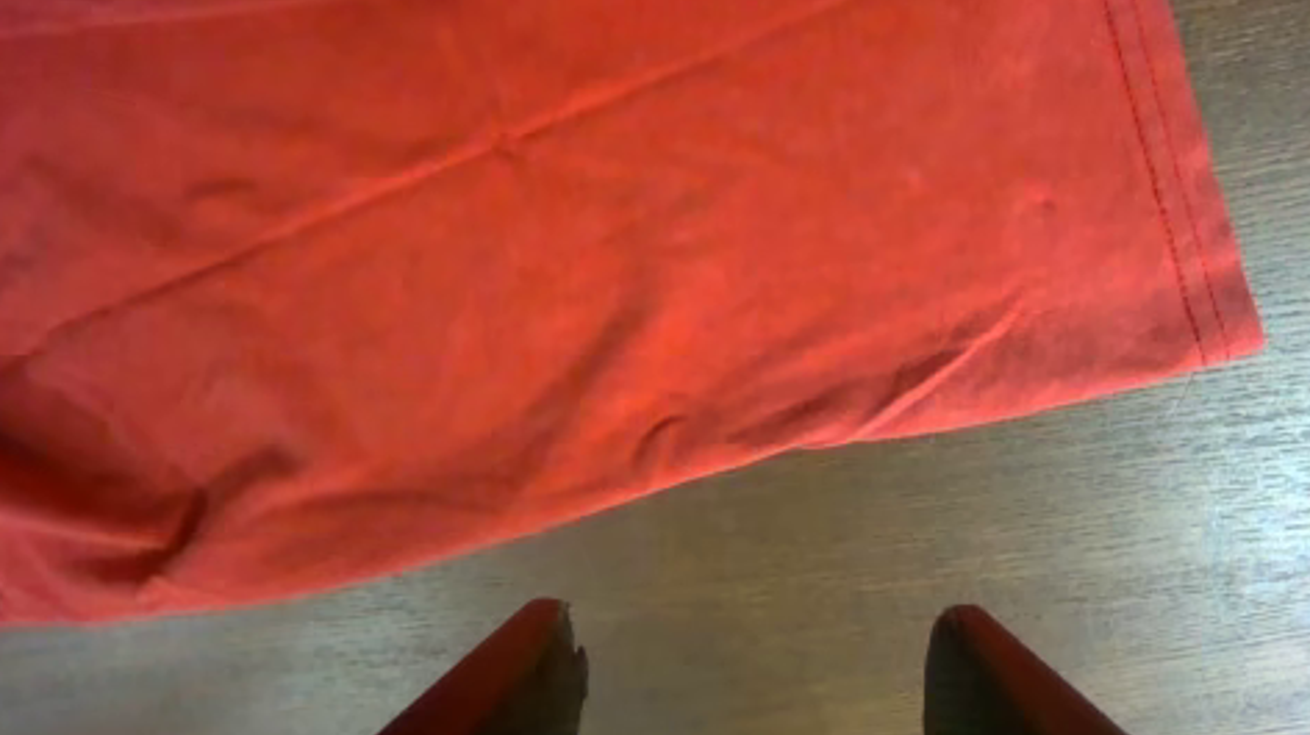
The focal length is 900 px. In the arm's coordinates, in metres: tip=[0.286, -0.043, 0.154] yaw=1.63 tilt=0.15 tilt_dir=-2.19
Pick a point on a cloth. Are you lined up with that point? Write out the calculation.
Cloth: pixel (439, 212)
Spot straight below the gripper: (822, 252)
Offset right in the image ≈ -0.110 m
Offset up in the image ≈ 0.008 m
Image right, in the arm's axes = (cos(yaw), sin(yaw)) = (cos(1.63), sin(1.63)) = (-0.059, 0.998)
Image up, in the arm's axes = (-sin(yaw), cos(yaw)) = (-0.998, -0.059)
Move = offset right × image right + offset up × image up = -0.110 × (-0.059, 0.998) + 0.008 × (-0.998, -0.059) = (-0.001, -0.110) m
Goal = tip + move = (0.286, -0.043) + (-0.001, -0.110) = (0.285, -0.153) m
Distance to move = √((-0.001)² + (-0.110)²) = 0.110 m
Lined up (within 0.02 m)? 0.110 ≥ 0.02, so no
